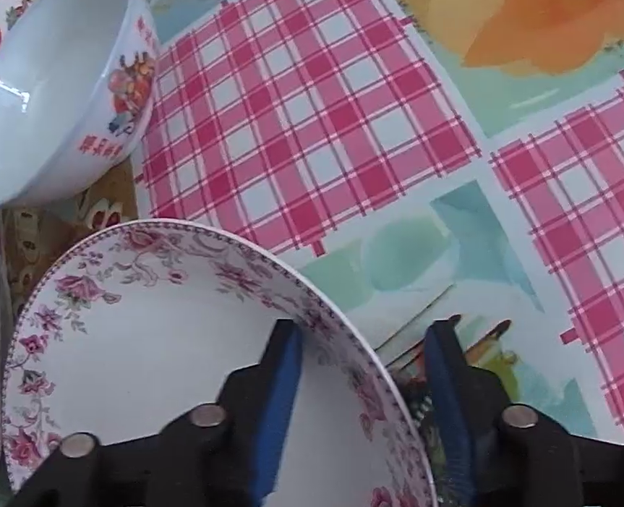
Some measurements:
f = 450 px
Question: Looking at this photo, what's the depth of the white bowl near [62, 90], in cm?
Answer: Approx. 18.2 centimetres

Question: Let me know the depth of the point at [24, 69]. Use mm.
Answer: Approx. 177 millimetres

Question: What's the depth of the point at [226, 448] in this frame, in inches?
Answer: Approx. 3.1 inches

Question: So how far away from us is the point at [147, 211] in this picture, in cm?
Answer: Approx. 17.7 centimetres

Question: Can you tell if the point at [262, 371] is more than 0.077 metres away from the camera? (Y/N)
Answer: Y

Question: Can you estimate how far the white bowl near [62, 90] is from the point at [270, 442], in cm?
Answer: Approx. 18.9 centimetres

